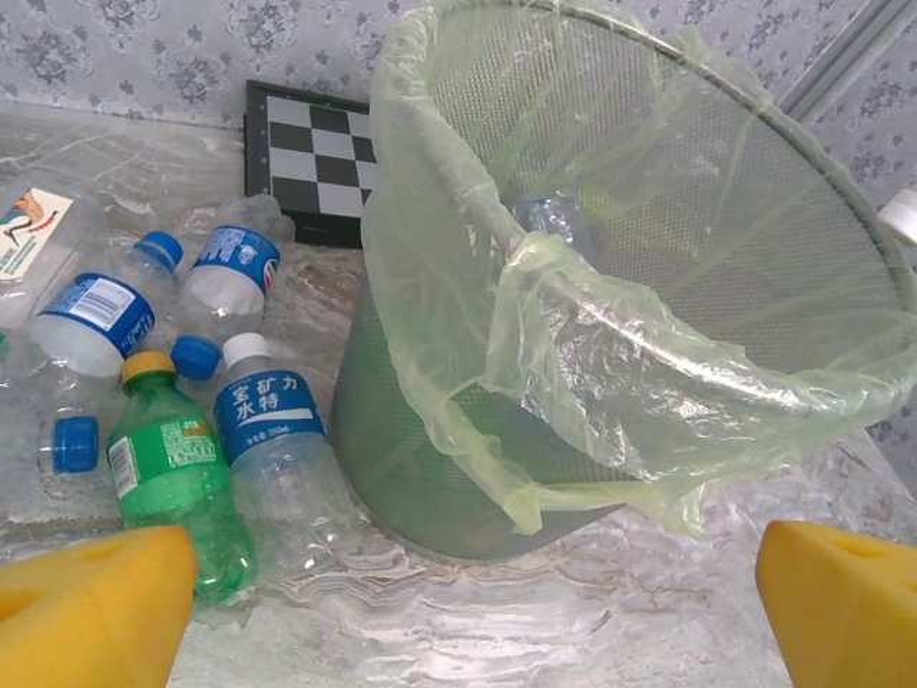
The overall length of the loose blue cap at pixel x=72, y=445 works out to 3.1 cm.
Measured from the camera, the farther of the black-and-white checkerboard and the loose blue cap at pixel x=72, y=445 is the black-and-white checkerboard.
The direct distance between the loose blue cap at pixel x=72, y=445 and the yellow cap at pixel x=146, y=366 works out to 6.1 cm.
